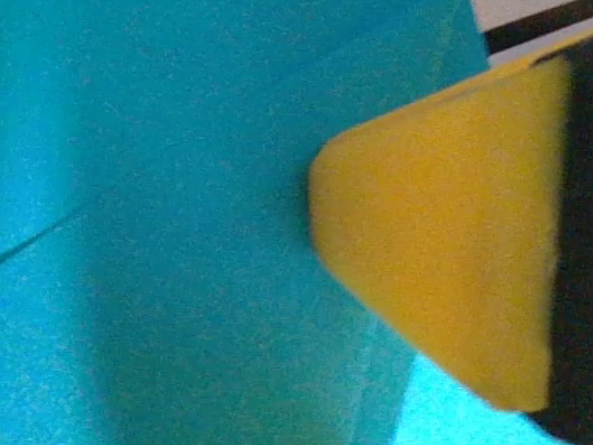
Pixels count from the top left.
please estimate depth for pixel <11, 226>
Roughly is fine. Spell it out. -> sixty-seven millimetres
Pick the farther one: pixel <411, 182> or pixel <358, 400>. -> pixel <358, 400>
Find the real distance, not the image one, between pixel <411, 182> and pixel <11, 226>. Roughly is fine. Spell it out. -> forty-two millimetres
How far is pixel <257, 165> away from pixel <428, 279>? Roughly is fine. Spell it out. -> twenty-nine millimetres
